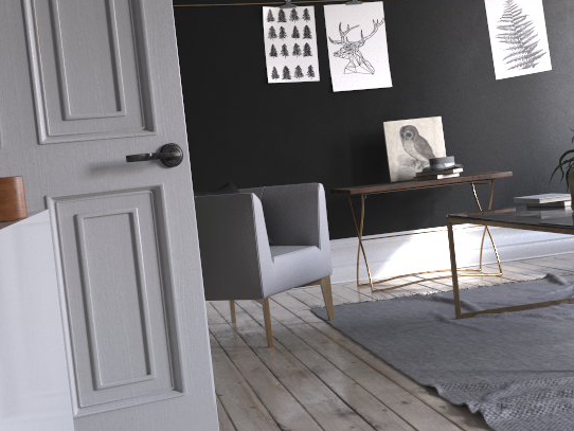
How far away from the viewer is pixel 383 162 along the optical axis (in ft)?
23.3

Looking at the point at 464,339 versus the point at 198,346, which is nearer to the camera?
the point at 198,346

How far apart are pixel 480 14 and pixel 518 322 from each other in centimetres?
323

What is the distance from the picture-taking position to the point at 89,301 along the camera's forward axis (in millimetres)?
2943

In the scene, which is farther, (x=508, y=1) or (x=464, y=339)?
(x=508, y=1)

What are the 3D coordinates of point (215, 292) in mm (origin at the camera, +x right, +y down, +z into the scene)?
(-375, 405, 4910)

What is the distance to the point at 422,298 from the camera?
5802 millimetres

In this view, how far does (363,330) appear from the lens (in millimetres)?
4966

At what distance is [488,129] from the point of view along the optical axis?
286 inches

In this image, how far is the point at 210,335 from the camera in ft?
17.6

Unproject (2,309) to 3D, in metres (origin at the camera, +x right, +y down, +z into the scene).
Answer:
(-0.26, 0.09, 0.84)

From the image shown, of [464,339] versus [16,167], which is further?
[464,339]

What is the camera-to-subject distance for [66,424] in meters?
1.49

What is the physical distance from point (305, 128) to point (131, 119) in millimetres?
4034

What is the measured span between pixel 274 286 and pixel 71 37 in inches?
87.2

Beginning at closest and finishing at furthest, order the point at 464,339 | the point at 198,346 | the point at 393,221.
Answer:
the point at 198,346, the point at 464,339, the point at 393,221

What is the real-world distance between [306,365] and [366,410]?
875mm

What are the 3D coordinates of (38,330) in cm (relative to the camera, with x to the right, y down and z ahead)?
(-32, 15, 119)

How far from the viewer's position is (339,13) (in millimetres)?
7001

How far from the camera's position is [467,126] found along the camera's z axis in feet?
23.7

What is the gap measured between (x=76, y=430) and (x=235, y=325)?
2712 mm

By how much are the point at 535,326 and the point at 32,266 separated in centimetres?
377

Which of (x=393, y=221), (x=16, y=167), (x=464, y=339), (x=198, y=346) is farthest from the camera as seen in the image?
(x=393, y=221)
